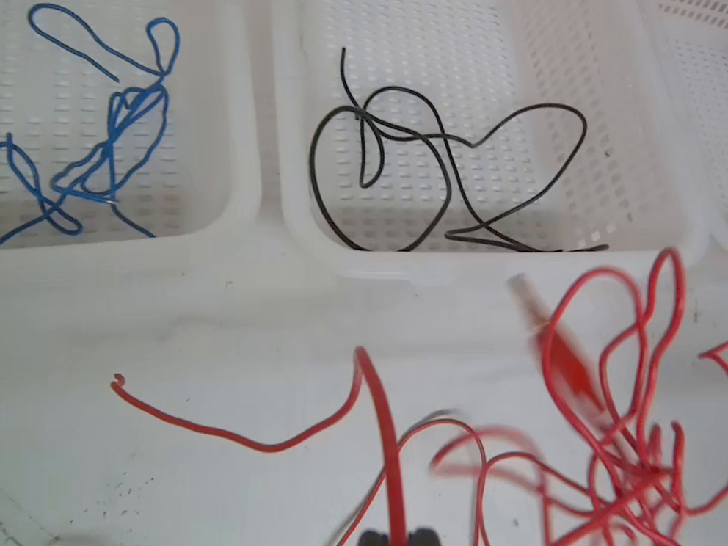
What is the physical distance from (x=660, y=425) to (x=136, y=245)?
37.1 cm

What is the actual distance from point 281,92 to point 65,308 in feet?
0.588

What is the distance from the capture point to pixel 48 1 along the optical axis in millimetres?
374

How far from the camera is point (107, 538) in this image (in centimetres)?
27.1

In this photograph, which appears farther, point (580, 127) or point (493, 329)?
point (580, 127)

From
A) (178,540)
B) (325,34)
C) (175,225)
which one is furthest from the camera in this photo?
(325,34)

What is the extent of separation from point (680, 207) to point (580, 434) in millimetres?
160

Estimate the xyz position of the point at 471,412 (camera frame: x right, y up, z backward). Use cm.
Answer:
(7.5, -8.9, -33.1)

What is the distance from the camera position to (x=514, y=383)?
1.130ft

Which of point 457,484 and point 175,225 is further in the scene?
point 175,225

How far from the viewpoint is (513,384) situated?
34.4 centimetres

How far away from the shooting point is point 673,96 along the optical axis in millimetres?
328

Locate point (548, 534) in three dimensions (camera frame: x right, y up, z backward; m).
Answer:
(0.123, -0.161, -0.312)

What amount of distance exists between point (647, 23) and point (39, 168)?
17.01 inches

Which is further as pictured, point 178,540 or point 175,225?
point 175,225

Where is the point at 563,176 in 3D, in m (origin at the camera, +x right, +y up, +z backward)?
(0.166, 0.074, -0.394)

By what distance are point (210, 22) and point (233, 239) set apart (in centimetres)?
14.0

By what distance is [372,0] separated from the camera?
43.9cm

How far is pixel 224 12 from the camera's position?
0.274 metres

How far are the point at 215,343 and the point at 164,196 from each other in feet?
0.330

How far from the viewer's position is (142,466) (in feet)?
0.937

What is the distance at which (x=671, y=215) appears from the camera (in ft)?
1.001

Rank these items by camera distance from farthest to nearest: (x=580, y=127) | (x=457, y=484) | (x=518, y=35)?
(x=518, y=35) → (x=580, y=127) → (x=457, y=484)
